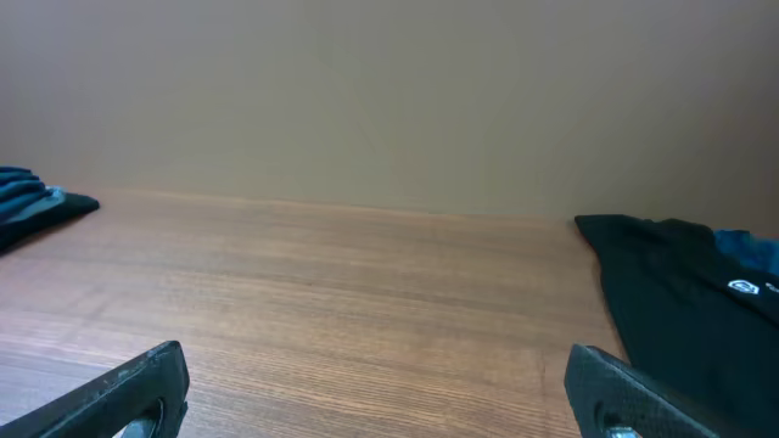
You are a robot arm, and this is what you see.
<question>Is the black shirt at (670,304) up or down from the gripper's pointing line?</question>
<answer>down</answer>
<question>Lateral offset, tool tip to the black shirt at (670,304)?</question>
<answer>right by 28.2 centimetres</answer>
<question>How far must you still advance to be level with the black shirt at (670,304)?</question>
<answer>roughly 24.9 centimetres</answer>
